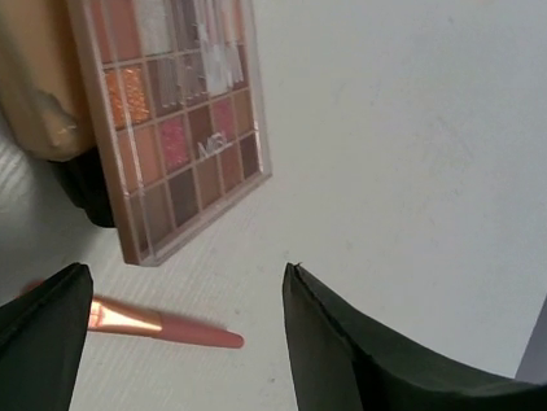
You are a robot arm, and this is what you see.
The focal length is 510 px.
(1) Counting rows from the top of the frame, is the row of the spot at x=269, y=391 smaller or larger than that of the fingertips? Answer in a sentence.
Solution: The row number is larger for the spot at x=269, y=391.
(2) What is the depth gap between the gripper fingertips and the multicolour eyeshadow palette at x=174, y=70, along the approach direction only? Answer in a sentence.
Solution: Depth-wise, along the approach, the multicolour eyeshadow palette at x=174, y=70 lies in front of the fingers by 64 millimeters.
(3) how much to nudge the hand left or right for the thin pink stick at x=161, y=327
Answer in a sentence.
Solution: The side offset from the fingertips to the thin pink stick at x=161, y=327 works out to 13 millimeters to the left.
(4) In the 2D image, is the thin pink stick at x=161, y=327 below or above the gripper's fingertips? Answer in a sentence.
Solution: In the 2D image, the thin pink stick at x=161, y=327 is below the gripper's fingertips.
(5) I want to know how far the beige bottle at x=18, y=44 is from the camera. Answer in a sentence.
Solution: The depth at the beige bottle at x=18, y=44 is 140 millimeters.
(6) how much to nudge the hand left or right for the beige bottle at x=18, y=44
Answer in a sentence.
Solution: To line the gripper up with the beige bottle at x=18, y=44, it needs to move 46 millimeters to the left.
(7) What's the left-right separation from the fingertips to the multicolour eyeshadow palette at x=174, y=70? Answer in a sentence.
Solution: Lining my fingers up with the multicolour eyeshadow palette at x=174, y=70 takes a sideways move of 5 millimeters to the left.
